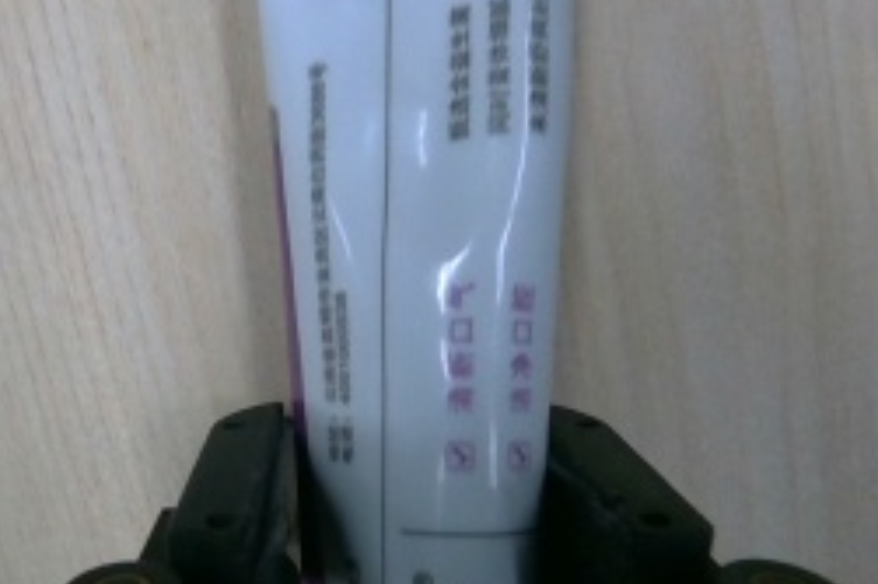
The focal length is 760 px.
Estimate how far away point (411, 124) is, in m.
0.072
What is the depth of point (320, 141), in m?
0.076
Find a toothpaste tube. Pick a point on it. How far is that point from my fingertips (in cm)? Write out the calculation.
Where the fingertips would meet: pixel (411, 453), depth ≈ 11.2 cm
Toothpaste tube: pixel (418, 78), depth ≈ 7.1 cm
Forward = object depth - fingertip depth = 7.1 - 11.2 = -4.1 cm
Right of the fingertips ≈ -0.3 cm
Down from the fingertips ≈ -3.8 cm
Distance = sqrt(forward^2 + right^2 + down^2) = sqrt((-4.1)^2 + (-0.3)^2 + (-3.8)^2) = 5.6 cm
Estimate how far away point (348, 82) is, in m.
0.073
